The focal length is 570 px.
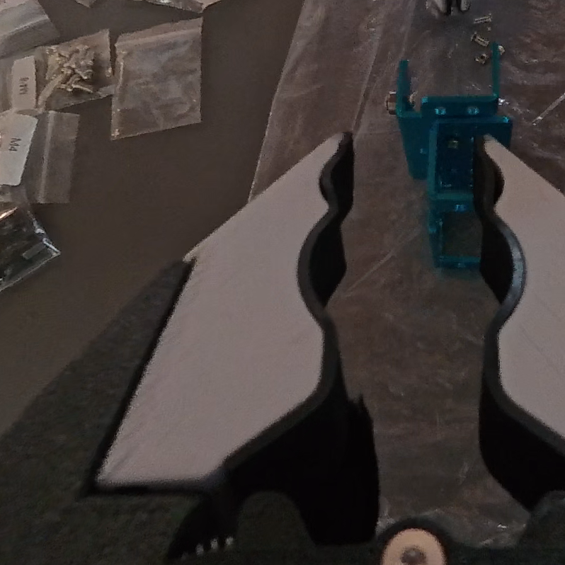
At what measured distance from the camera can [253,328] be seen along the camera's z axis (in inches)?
3.37

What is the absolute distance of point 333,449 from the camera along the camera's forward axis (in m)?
0.08

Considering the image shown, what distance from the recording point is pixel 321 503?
0.19 m

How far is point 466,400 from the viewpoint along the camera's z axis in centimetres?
18.7

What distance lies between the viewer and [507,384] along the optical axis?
7.1cm

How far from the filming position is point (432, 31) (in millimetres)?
235
